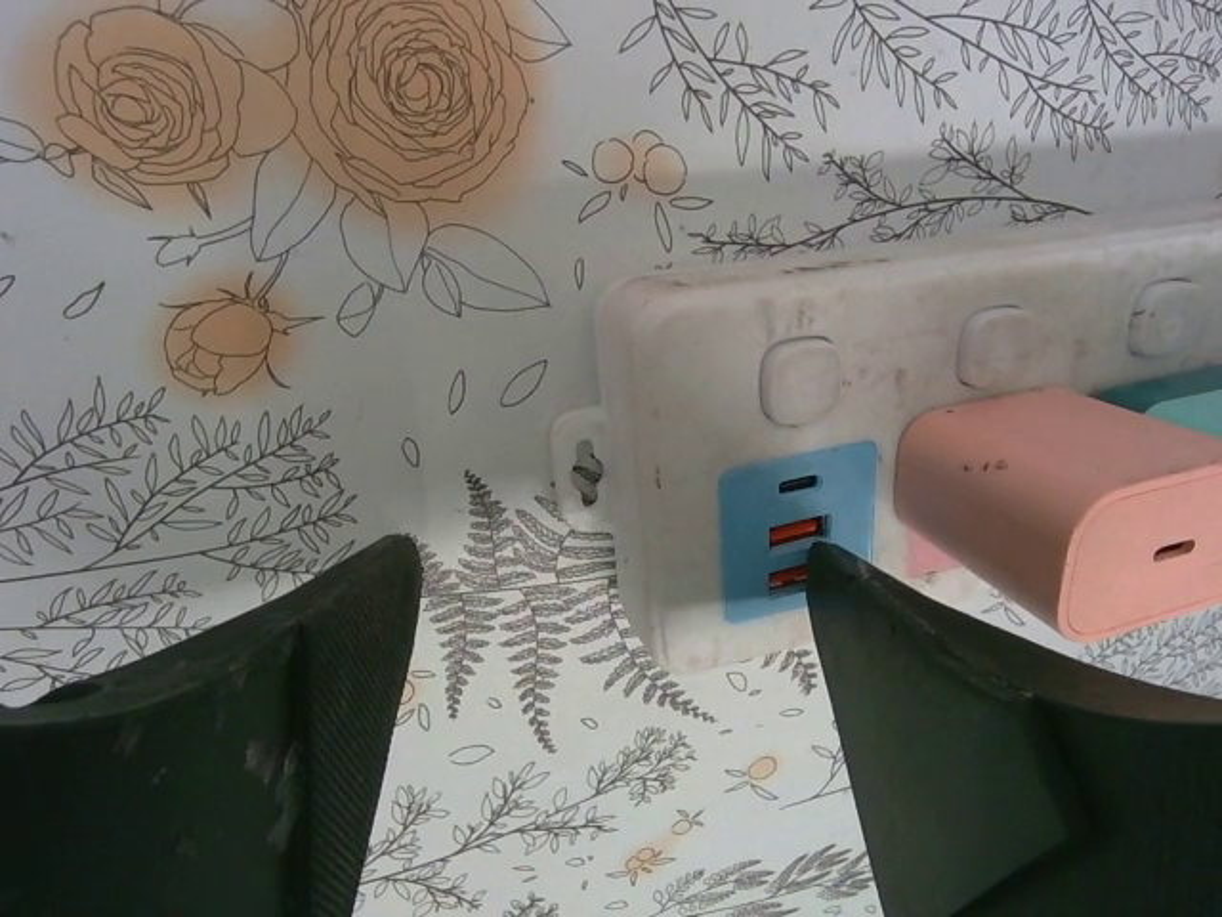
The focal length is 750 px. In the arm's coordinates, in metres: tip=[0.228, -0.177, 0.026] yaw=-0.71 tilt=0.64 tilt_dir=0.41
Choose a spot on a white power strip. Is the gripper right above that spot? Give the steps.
White power strip: at (898, 333)
Going straight down, the gripper lands at: (607, 550)
Error right in the image ≈ 0.049 m
Error up in the image ≈ 0.044 m
Image right, in the arm's axes = (cos(yaw), sin(yaw)) = (cos(-0.71), sin(-0.71)) = (0.758, -0.652)
Image up, in the arm's axes = (-sin(yaw), cos(yaw)) = (0.652, 0.758)
Move = error right × image right + error up × image up = 0.049 × (0.758, -0.652) + 0.044 × (0.652, 0.758) = (0.066, 0.001) m
Goal = tip + move = (0.228, -0.177) + (0.066, 0.001) = (0.294, -0.176) m
Distance to move = √(0.066² + 0.001²) = 0.066 m
Lined up (within 0.02 m)? 0.066 ≥ 0.02, so no
